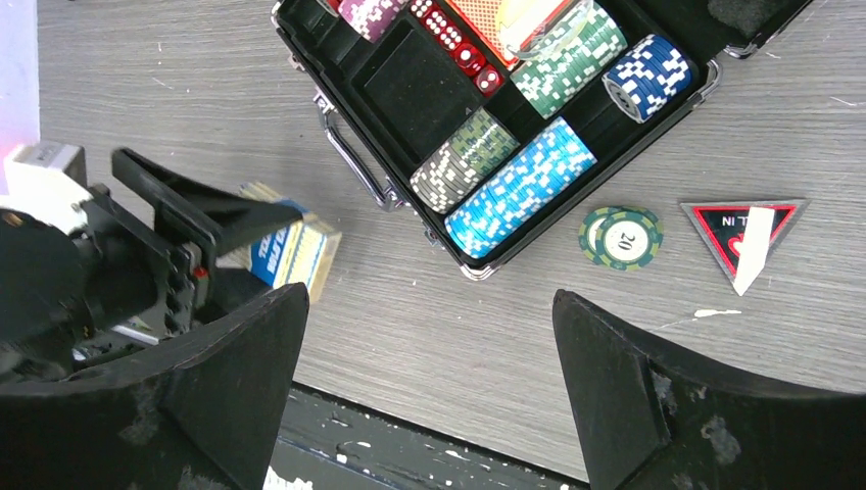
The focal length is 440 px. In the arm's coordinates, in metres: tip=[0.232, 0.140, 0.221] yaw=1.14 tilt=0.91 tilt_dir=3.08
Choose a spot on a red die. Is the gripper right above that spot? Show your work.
Red die: at (470, 60)
Where the gripper would land: (546, 255)
Offset right in the image: about -0.050 m
Offset up in the image: about 0.143 m
Image right, in the arm's axes = (cos(yaw), sin(yaw)) = (cos(1.14), sin(1.14)) = (0.418, 0.909)
Image up, in the arm's axes = (-sin(yaw), cos(yaw)) = (-0.909, 0.418)
Move = offset right * image right + offset up * image up = -0.050 * (0.418, 0.909) + 0.143 * (-0.909, 0.418) = (-0.151, 0.014) m
Target = tip + move = (0.232, 0.140) + (-0.151, 0.014) = (0.081, 0.154) m
Length of the move = sqrt((-0.151)^2 + 0.014^2) = 0.152 m
Lined up (within 0.02 m)? 0.152 >= 0.02, so no
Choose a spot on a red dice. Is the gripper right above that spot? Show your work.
Red dice: at (488, 79)
Where the gripper would land: (546, 255)
Offset right in the image: about -0.037 m
Offset up in the image: about 0.128 m
Image right, in the arm's axes = (cos(yaw), sin(yaw)) = (cos(1.14), sin(1.14)) = (0.418, 0.909)
Image up, in the arm's axes = (-sin(yaw), cos(yaw)) = (-0.909, 0.418)
Move = offset right * image right + offset up * image up = -0.037 * (0.418, 0.909) + 0.128 * (-0.909, 0.418) = (-0.132, 0.020) m
Target = tip + move = (0.232, 0.140) + (-0.132, 0.020) = (0.100, 0.160) m
Length of the move = sqrt((-0.132)^2 + 0.020^2) = 0.134 m
Lined up (within 0.02 m)? 0.134 >= 0.02, so no
